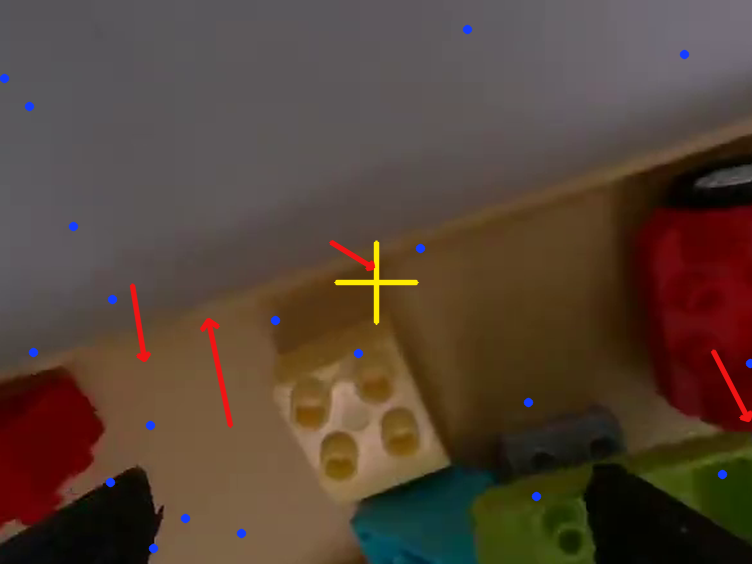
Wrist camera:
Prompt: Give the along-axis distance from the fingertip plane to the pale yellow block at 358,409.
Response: Roughly 0.030 m.

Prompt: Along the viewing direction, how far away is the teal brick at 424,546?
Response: Approximately 0.125 m.

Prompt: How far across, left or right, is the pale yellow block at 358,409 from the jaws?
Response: Something like 0.004 m to the left.

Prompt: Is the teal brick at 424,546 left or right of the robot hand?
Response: Right, as far as I can tell.

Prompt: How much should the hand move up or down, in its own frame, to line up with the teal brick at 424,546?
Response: I'd say 0.035 m down.

